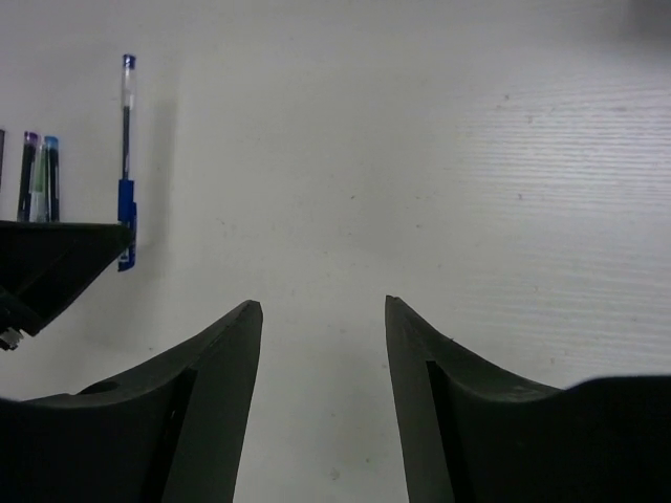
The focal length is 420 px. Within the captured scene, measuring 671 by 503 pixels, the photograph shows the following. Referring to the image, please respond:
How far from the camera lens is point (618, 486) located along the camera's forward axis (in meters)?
0.032

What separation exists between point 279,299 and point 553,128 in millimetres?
200

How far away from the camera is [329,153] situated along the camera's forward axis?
0.912 ft

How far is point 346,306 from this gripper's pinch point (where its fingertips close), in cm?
12.5

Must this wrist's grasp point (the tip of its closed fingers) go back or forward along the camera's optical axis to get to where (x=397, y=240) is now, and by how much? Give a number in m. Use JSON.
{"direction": "forward", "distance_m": 0.111}

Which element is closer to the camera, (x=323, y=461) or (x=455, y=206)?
(x=455, y=206)

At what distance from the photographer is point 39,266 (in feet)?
0.784

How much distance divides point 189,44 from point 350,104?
149mm

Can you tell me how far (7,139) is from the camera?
0.401 m

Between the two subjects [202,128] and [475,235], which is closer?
[475,235]

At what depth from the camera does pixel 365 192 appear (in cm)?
26.9

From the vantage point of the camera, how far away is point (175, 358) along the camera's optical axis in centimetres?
9.1

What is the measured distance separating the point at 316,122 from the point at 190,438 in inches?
9.45

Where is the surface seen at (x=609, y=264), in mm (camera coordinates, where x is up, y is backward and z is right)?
(-5, -219, 145)

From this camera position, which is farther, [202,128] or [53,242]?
[202,128]

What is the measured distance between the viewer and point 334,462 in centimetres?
27.5

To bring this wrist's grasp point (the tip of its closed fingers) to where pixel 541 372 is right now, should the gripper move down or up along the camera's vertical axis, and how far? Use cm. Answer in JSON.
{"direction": "down", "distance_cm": 4.7}

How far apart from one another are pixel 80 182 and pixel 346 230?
0.256 m

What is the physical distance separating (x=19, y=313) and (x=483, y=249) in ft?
0.856

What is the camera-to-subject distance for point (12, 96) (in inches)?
15.76

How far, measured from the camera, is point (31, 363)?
15.20 inches

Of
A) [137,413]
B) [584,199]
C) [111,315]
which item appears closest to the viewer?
[137,413]

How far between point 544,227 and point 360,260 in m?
0.110

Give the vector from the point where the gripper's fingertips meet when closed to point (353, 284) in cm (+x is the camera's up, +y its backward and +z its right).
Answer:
(0.0, -12.2, 1.6)

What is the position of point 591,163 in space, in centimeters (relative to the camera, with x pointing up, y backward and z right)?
(4.9, -22.2, 13.7)

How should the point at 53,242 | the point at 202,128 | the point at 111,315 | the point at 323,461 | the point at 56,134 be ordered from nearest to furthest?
the point at 53,242
the point at 323,461
the point at 202,128
the point at 111,315
the point at 56,134

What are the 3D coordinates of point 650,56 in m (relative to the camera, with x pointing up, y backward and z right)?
(0.103, -0.213, 0.162)
